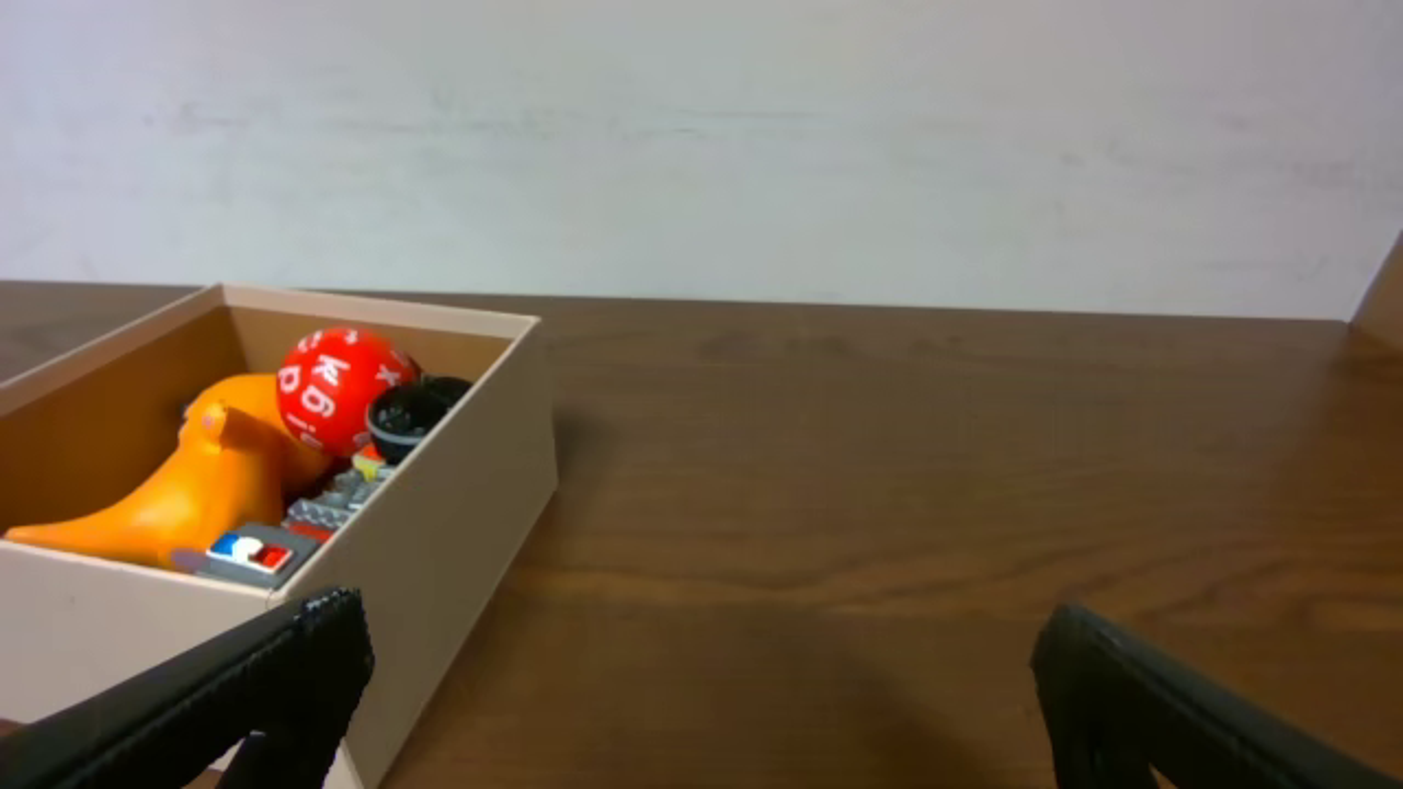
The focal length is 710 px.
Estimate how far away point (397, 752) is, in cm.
25.7
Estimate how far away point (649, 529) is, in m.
0.367
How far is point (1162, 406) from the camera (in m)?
0.483
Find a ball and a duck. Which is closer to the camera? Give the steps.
Ball: at (340, 384), depth ~ 31.7 cm
Duck: at (187, 474), depth ~ 28.4 cm
Comparison: 28.4 < 31.7
Closer to the camera: duck
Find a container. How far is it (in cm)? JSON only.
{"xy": [474, 516], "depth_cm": 29.6}
